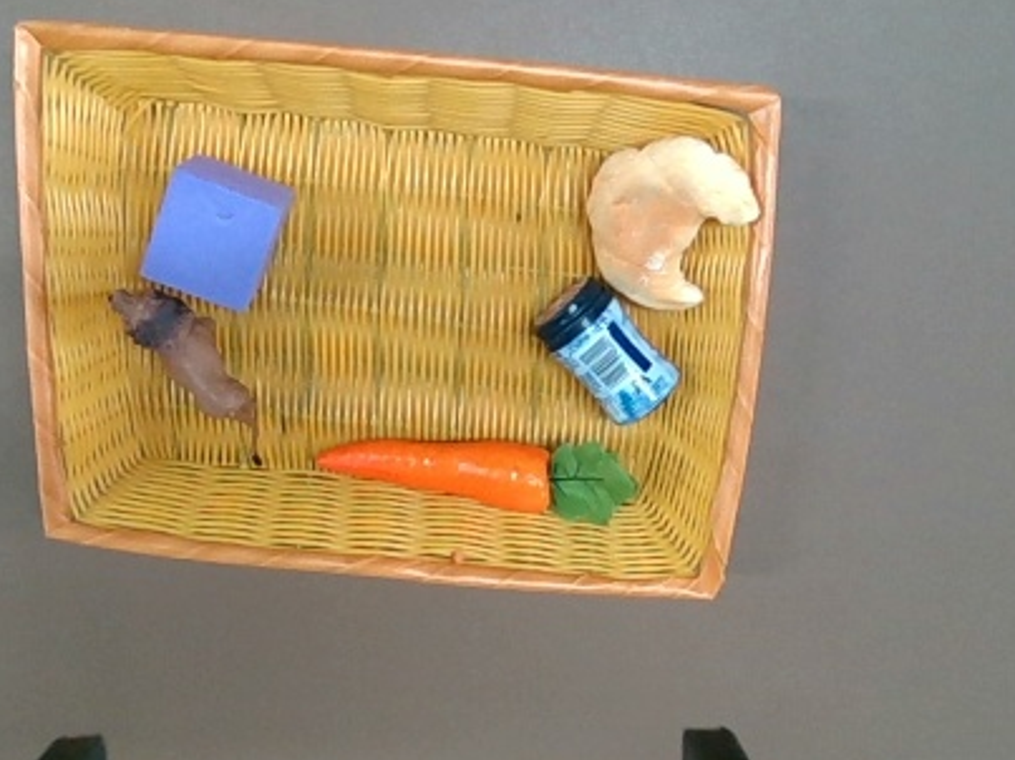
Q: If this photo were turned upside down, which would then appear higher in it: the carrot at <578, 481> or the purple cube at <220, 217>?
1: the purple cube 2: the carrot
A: 2
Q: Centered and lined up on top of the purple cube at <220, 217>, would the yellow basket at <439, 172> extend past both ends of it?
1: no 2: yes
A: 2
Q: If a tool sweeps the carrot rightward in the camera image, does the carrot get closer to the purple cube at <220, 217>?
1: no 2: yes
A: 1
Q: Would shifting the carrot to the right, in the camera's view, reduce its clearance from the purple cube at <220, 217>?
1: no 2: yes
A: 1
